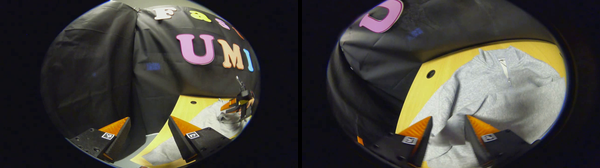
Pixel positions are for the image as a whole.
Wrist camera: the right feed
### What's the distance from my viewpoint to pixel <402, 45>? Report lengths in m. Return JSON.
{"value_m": 0.297}

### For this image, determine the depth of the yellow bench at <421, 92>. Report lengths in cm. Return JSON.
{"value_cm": 35.8}

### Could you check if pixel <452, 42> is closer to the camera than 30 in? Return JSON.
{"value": true}

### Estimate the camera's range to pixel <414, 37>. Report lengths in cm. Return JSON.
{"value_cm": 27.6}

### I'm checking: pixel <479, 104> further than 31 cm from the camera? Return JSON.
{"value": false}

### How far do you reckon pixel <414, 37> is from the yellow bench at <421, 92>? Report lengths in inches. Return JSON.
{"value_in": 11.7}

